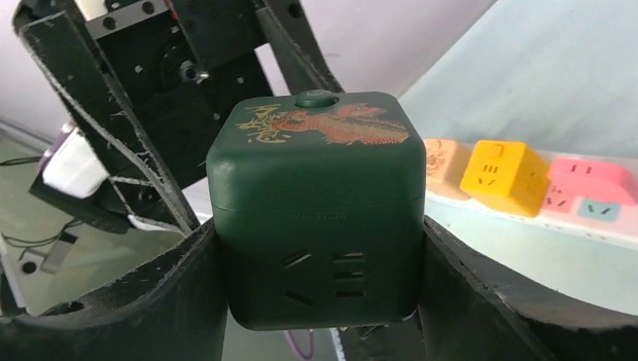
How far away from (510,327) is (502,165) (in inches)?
15.79

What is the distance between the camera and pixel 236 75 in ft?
0.801

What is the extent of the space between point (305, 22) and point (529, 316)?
0.184m

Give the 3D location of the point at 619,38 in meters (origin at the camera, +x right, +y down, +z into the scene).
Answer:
(0.348, -0.164, 0.498)

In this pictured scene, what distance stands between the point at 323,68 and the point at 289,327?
0.123 meters

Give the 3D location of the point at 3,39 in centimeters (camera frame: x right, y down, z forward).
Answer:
(-47.0, -21.0, 65.5)

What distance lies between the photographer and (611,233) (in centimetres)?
38.8

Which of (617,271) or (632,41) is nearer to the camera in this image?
(617,271)

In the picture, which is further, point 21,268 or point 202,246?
point 21,268

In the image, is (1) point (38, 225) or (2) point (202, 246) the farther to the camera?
(1) point (38, 225)

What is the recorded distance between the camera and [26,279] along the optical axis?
2.849 ft

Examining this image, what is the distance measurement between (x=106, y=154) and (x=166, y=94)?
0.042 m

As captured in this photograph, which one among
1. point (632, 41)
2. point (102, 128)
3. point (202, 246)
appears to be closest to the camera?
point (202, 246)

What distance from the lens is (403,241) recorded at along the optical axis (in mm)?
112

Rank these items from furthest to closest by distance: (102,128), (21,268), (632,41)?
(21,268) > (632,41) > (102,128)

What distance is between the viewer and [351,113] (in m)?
0.126

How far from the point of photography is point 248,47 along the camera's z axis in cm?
23.3

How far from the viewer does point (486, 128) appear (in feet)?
1.939

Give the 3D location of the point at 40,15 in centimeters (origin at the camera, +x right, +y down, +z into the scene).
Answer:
(-15.9, -9.4, 25.1)

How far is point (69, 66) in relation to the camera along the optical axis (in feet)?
0.622

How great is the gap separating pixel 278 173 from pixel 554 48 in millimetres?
579

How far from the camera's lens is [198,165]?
23.8cm

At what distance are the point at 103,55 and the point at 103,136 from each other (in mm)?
47
